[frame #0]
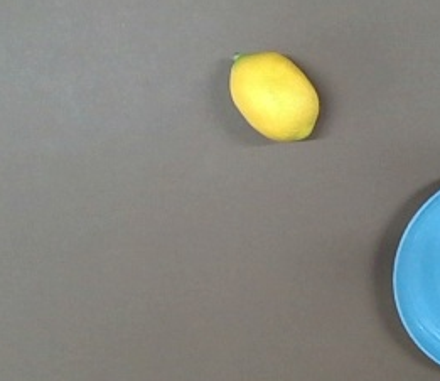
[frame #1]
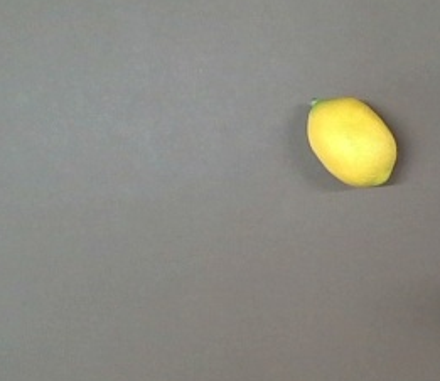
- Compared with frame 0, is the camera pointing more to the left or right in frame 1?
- left
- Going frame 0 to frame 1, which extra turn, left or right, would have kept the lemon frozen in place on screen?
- right
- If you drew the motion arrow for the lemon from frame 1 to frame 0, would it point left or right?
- left
